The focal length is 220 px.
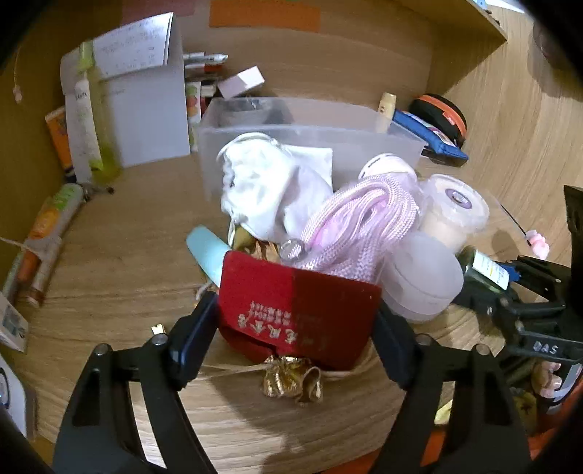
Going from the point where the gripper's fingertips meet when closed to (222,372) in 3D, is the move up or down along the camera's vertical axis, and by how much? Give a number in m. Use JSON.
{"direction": "down", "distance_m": 0.043}

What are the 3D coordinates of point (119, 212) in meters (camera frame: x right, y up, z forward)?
(-0.190, 0.026, 0.194)

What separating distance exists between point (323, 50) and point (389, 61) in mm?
165

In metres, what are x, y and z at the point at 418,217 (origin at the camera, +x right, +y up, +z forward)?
(0.086, 0.012, 0.134)

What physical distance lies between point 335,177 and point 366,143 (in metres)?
0.051

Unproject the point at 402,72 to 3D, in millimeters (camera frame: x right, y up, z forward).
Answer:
(266, 391, 380)

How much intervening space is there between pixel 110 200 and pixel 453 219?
1.160 feet

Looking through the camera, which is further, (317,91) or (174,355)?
(317,91)

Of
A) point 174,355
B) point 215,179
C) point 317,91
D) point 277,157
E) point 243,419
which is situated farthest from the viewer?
point 317,91

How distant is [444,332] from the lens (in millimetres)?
127

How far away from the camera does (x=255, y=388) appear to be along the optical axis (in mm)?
101

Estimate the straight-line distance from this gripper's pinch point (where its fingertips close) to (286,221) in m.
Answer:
0.053

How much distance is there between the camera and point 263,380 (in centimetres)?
10.1

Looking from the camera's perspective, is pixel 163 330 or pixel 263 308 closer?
pixel 263 308

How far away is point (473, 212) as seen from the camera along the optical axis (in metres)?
0.137

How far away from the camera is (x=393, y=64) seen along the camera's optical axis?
0.365 metres

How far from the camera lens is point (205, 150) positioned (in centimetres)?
17.5

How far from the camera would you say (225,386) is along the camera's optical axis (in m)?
0.100

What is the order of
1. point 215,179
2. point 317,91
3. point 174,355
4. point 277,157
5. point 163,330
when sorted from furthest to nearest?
point 317,91, point 215,179, point 277,157, point 163,330, point 174,355

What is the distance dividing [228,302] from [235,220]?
6.9 cm

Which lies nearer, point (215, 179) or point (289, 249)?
point (289, 249)

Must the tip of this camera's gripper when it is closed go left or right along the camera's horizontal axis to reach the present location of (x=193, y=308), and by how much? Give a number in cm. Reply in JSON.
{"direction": "left", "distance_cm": 6.5}

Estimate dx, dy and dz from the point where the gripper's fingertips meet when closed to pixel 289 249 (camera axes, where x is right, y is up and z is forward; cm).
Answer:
(-0.1, 2.6, 1.5)

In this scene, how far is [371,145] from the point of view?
209 millimetres

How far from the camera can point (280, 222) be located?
0.157 m

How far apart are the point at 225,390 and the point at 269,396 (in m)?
0.025

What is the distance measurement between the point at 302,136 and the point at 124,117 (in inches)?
10.37
